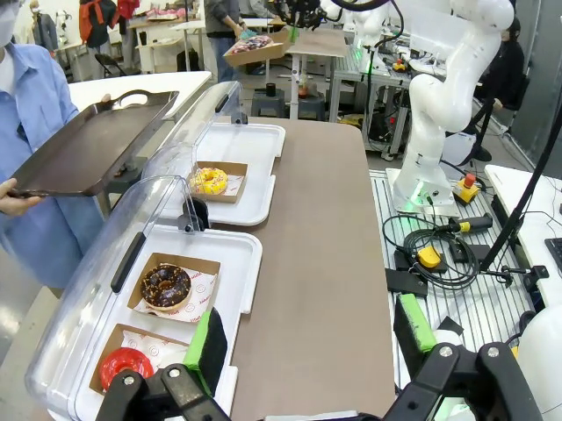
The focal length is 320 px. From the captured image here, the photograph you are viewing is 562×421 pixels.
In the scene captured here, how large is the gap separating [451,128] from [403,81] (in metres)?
1.483

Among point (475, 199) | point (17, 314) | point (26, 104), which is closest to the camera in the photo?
point (26, 104)

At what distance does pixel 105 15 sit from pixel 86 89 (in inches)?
106.79

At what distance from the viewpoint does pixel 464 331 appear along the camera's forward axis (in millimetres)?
653

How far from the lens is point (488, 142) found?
2.880 meters

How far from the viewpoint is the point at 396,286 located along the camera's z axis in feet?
2.434

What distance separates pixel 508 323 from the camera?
0.659 meters

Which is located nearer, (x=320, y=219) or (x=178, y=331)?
(x=178, y=331)

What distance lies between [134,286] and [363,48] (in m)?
2.528

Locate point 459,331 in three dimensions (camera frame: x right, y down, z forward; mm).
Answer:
(426, 278, 638)

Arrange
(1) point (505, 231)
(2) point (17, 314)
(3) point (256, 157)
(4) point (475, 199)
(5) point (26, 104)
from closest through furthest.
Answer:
(5) point (26, 104)
(1) point (505, 231)
(3) point (256, 157)
(4) point (475, 199)
(2) point (17, 314)

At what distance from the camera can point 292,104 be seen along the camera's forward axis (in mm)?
2224

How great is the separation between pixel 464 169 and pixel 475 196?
1.613m

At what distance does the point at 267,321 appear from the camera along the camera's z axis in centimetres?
52.8

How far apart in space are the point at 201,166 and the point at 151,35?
3425mm

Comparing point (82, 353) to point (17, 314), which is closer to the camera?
point (82, 353)

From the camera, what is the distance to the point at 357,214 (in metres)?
0.735

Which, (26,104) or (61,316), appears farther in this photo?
(26,104)

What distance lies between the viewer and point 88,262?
15.80 inches

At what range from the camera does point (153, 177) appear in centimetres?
53.5

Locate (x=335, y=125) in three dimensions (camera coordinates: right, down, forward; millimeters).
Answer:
(189, -309, 1065)

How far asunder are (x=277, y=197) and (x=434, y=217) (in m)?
0.521

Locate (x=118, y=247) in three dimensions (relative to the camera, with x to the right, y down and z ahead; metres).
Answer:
(-0.228, 0.046, 0.407)
